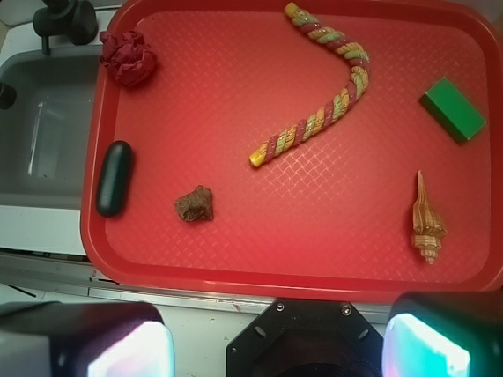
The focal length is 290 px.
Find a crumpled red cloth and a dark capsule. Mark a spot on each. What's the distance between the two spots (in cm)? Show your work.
Crumpled red cloth: at (128, 56), depth: about 25.8 cm
Dark capsule: at (114, 178), depth: about 26.3 cm
Offset in the image plane: about 11.3 cm
Depth offset = 26.3 - 25.8 = 0.5 cm
Total distance = sqrt(offset in the image plane^2 + depth offset^2) = sqrt(11.3^2 + 0.5^2) = 11.3 cm
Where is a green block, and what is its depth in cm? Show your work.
Location: (452, 109)
Opposite edges: (432, 87), (475, 135)
Size in the image = sqrt((475 - 432)^2 + (135 - 87)^2) = 64 px
Real size: about 6.2 cm
Depth = focal length * real size / size in the image = 290 * 6.2 / 64 = 28.1 cm
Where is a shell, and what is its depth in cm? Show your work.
Location: (425, 219)
Opposite edges: (412, 217), (439, 217)
Size in the image = 439 - 412 = 27 px
Real size: about 2.5 cm
Depth = focal length * real size / size in the image = 290 * 2.5 / 27 = 26.9 cm
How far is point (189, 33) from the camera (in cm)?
29.0
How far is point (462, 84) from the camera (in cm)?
28.2
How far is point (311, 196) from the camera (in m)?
0.277
